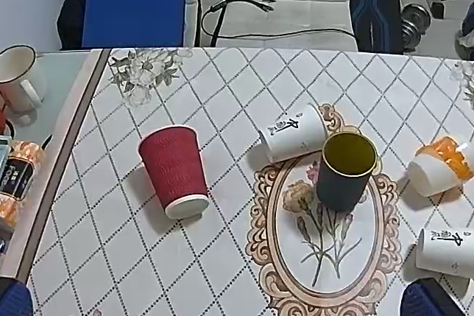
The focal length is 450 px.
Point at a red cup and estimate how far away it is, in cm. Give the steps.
Pixel: (174, 171)
Endpoints: (163, 127), (184, 220)
Size in pixels = √((184 - 163)² + (220 - 127)²) = 95 px
Real size ≈ 13.3 cm
Depth = focal length × real size / size in pixels = 450 × 13.3 / 95 = 63.0 cm
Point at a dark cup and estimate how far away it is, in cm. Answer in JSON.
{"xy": [347, 171], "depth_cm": 59.2}
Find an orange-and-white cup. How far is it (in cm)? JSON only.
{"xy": [443, 166], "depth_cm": 58.5}
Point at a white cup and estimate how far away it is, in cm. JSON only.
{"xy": [292, 131], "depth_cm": 64.6}
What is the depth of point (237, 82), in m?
0.79
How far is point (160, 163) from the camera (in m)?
0.62
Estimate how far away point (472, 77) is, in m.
0.77
